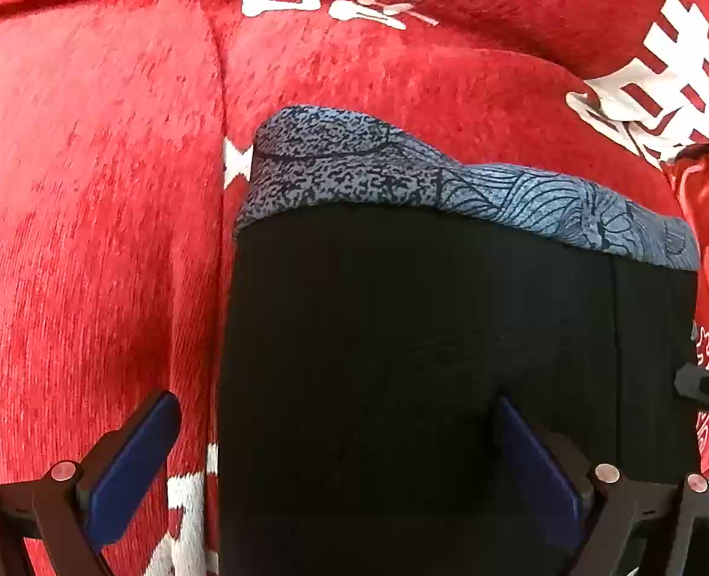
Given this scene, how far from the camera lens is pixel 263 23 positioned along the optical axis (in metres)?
0.227

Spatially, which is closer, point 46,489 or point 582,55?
point 46,489

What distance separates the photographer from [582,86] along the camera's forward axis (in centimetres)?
30.1

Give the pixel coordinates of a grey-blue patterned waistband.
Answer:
(450,181)

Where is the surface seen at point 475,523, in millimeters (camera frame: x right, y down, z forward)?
(39, 73, 95)

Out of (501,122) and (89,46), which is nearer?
(89,46)

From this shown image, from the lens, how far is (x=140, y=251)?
0.150 metres

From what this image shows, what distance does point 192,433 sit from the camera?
140mm

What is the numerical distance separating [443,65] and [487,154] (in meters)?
0.073

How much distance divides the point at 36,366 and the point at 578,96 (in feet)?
1.588

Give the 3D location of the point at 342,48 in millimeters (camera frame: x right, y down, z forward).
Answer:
(-5, -166, 221)

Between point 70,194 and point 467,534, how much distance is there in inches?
8.26

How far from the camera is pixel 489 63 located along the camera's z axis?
23.6 cm

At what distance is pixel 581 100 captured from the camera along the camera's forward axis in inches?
12.36

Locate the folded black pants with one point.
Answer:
(420, 356)

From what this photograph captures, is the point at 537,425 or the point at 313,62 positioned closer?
the point at 537,425

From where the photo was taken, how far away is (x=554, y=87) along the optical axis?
11.06 inches

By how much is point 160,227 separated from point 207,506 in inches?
5.14

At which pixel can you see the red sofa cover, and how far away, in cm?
(29, 235), 11.8 cm

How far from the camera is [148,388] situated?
0.136m
